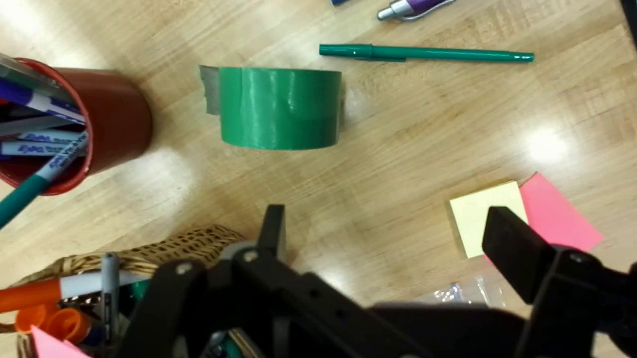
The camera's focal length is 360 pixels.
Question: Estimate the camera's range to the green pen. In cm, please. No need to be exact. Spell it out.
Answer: Twenty-seven centimetres.

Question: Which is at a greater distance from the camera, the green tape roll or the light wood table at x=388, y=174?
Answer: The light wood table.

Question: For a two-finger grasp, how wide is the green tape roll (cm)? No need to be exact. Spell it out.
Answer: Five centimetres.

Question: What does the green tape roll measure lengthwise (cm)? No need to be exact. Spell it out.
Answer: Ten centimetres.

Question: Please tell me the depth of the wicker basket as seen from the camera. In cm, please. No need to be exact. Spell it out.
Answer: Twenty-seven centimetres.

